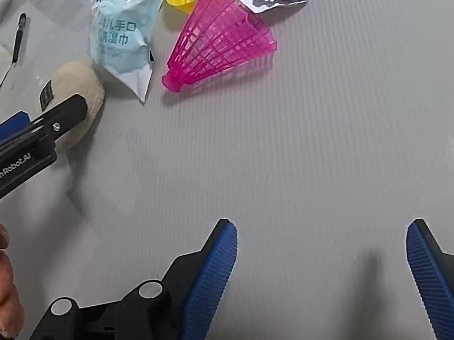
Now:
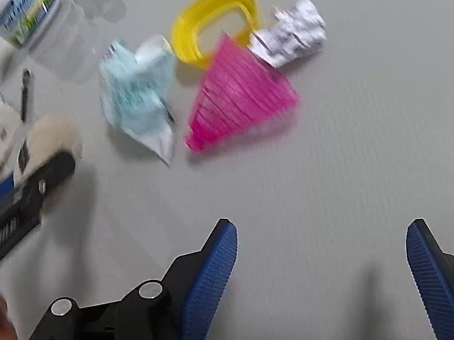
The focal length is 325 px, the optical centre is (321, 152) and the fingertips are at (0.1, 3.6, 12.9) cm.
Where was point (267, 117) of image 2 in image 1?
[244, 62]
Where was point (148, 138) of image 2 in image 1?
[127, 76]
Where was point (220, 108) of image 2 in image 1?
[200, 51]
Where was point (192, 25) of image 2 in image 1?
out of view
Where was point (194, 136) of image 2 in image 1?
[172, 77]
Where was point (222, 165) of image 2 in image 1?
[196, 108]
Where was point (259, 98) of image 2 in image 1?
[238, 44]
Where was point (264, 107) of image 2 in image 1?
[242, 52]
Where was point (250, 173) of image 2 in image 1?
[221, 116]
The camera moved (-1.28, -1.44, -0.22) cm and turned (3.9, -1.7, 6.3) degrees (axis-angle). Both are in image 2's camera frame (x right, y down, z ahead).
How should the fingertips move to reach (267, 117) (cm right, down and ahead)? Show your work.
Same point in image 1: (244, 62)
Lens distortion: too large to triangulate
Depth by eye ≈ 18.0 cm
Right of the camera = (x - centre x) × depth / focal length = (267 - 321) × 18.0 / 325 = -3.0 cm
Down from the camera = (y - centre y) × depth / focal length = (117 - 152) × 18.0 / 325 = -1.9 cm
From the fingertips = (right, down, depth) - fingertips = (-3.0, -1.9, 18.0) - (0.1, 3.6, 12.9) = (-3.1, -5.5, 5.1) cm
Is that point where the fingertips would close? no
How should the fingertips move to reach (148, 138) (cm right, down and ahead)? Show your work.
Same point in image 1: (127, 76)
Lens distortion: too large to triangulate
Depth by eye ≈ 19.7 cm
Right of the camera ≈ -11.7 cm
Down from the camera ≈ -0.9 cm
From the fingertips = (right, down, depth) - fingertips = (-11.7, -0.9, 19.7) - (0.1, 3.6, 12.9) = (-11.8, -4.5, 6.8) cm
Is that point where the fingertips would close? no
